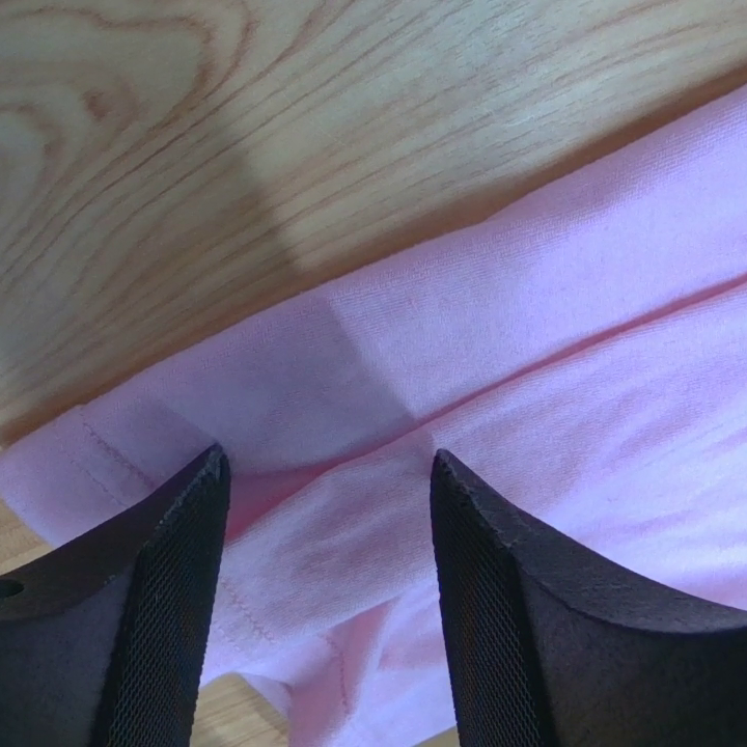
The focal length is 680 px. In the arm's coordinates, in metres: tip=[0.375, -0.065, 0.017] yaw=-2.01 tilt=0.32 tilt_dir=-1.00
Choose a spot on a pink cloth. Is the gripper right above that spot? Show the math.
Pink cloth: at (670, 311)
Going straight down, the gripper lands at: (324, 452)
Gap right in the image ≈ 0.075 m
Gap up in the image ≈ 0.030 m
Image right, in the arm's axes = (cos(yaw), sin(yaw)) = (cos(-2.01), sin(-2.01)) = (-0.425, -0.905)
Image up, in the arm's axes = (-sin(yaw), cos(yaw)) = (0.905, -0.425)
Move = gap right × image right + gap up × image up = 0.075 × (-0.425, -0.905) + 0.030 × (0.905, -0.425) = (-0.005, -0.081) m
New position = tip + move = (0.375, -0.065) + (-0.005, -0.081) = (0.370, -0.146) m
Distance to move = √((-0.005)² + (-0.081)²) = 0.081 m
Lined up (within 0.02 m)? 0.081 ≥ 0.02, so no
